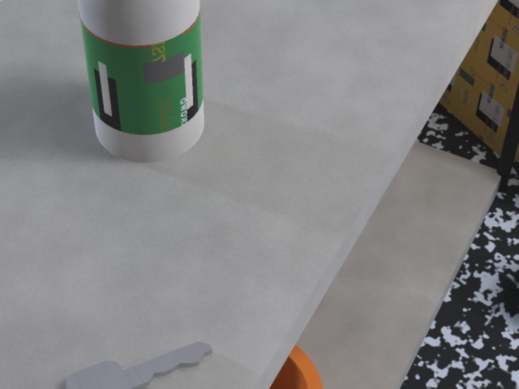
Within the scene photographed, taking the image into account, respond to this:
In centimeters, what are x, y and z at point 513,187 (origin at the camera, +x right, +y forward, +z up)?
(18.5, 80.6, 0.5)

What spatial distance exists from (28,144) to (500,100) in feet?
1.493

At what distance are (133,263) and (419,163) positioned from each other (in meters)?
0.442

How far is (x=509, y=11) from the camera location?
0.747m

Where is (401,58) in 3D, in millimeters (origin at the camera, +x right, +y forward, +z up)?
(60, 464, 57)

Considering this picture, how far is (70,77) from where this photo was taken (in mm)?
454

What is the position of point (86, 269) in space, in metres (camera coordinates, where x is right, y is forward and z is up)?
(-0.060, 0.387, -0.026)

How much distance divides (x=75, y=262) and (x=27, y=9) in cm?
14.5

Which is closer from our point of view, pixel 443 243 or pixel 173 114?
pixel 173 114

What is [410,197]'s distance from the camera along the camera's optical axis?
2.546 ft

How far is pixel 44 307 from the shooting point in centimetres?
37.6

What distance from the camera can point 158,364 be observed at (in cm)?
35.7

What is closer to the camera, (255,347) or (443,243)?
(255,347)

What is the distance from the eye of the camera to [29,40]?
0.469 meters

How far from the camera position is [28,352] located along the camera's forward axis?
1.192 feet

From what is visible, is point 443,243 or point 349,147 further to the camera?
point 443,243

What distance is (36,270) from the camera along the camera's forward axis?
0.386 m

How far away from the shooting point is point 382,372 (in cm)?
67.9

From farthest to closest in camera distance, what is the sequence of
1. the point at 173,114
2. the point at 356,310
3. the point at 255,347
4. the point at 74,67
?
the point at 356,310, the point at 74,67, the point at 173,114, the point at 255,347

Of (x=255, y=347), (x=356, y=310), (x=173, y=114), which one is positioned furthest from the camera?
(x=356, y=310)

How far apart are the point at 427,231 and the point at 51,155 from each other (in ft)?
1.267

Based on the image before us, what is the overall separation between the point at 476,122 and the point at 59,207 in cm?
49.2

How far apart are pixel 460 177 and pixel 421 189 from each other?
0.031 metres
